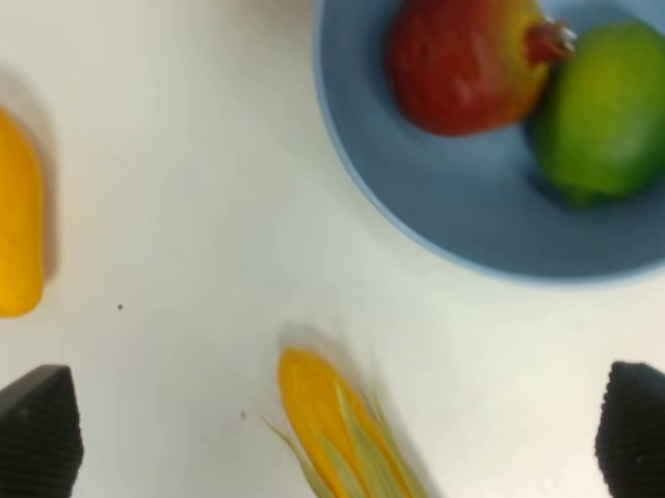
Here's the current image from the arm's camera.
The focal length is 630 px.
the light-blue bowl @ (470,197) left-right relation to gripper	Right.
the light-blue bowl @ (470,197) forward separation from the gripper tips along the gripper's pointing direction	19.4 cm.
